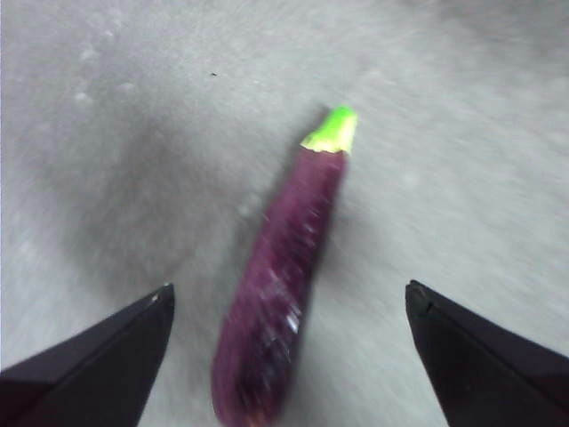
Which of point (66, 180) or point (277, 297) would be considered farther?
point (66, 180)

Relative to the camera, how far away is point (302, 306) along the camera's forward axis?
21.1 centimetres

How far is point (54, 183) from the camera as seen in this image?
26.9cm

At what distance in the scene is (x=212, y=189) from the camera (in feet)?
0.839

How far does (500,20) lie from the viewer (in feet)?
0.844

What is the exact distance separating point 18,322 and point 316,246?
0.193 metres

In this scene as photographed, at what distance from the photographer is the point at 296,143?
0.839 ft

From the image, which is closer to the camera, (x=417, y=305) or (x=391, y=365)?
(x=417, y=305)

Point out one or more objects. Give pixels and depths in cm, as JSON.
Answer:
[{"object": "eggplant", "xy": [284, 277], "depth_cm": 20.8}]

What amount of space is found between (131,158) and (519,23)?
0.863 ft

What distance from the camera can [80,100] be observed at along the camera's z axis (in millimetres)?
279

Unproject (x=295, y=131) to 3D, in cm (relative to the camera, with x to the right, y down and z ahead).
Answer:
(0.3, -5.3, 25.8)

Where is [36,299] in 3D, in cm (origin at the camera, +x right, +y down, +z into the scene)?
(-15.9, 5.3, 25.4)

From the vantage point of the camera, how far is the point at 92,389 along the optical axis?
8.7 cm

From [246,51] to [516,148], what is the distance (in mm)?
181

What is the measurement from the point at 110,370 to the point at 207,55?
232 mm

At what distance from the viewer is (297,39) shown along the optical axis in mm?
270
